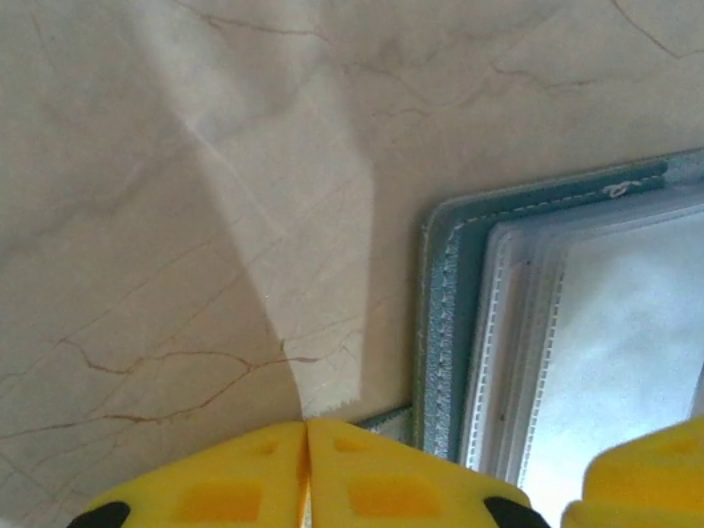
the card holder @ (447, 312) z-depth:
9.1 cm
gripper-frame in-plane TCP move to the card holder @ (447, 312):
2.5 cm to the right, 2.2 cm up
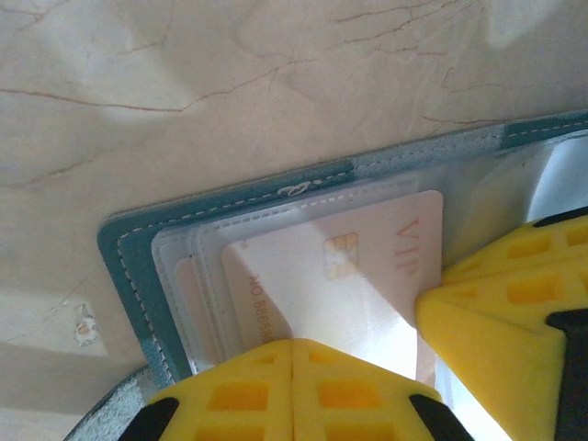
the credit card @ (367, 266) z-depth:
9.1 cm
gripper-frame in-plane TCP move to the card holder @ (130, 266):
3.4 cm to the left, 3.0 cm up
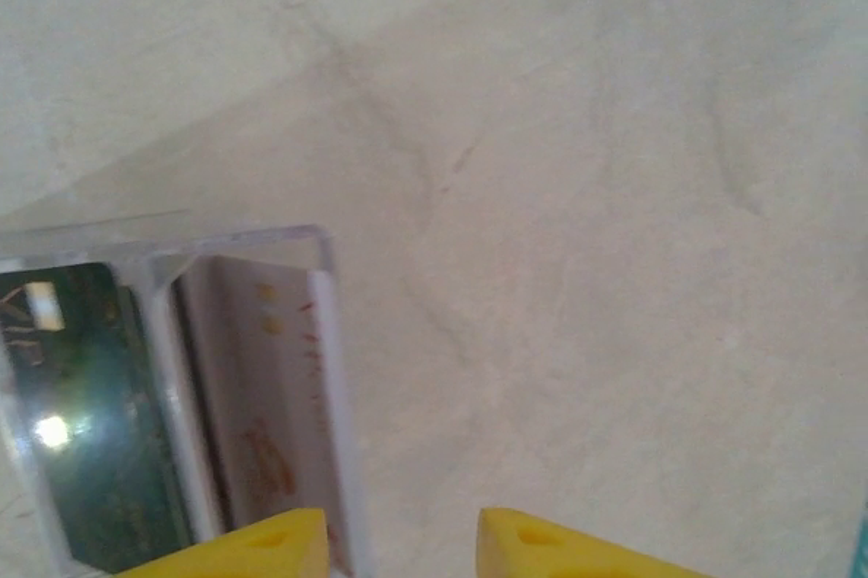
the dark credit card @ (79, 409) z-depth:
12.1 cm
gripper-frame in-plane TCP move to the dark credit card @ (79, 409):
6.8 cm to the left, 0.2 cm up
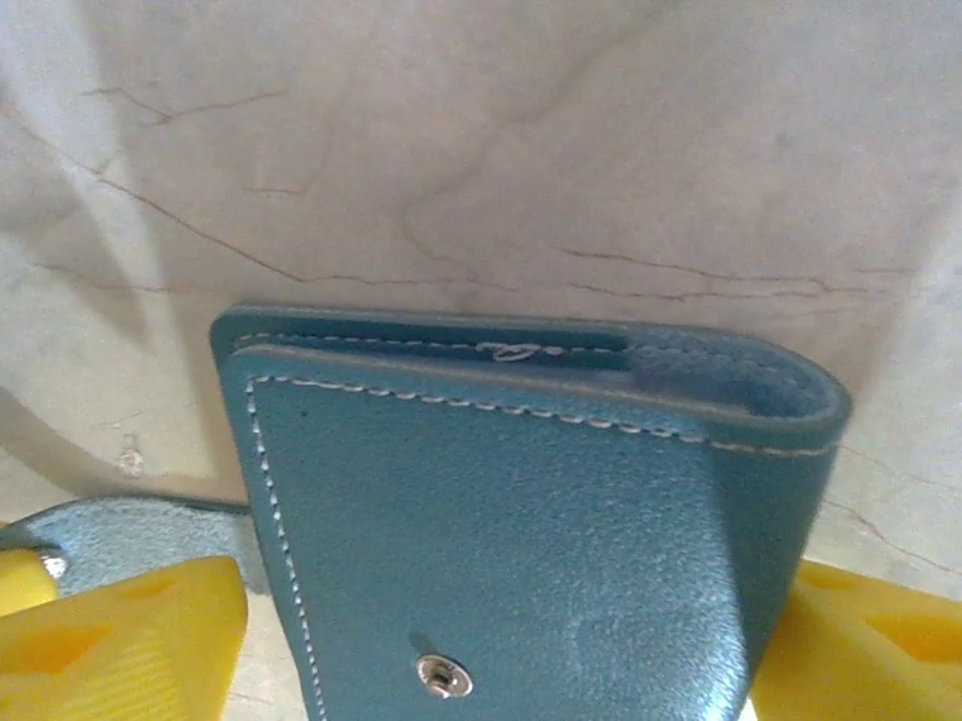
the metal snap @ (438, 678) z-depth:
9.0 cm
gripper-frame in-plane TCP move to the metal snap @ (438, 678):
0.7 cm to the left, 1.1 cm down
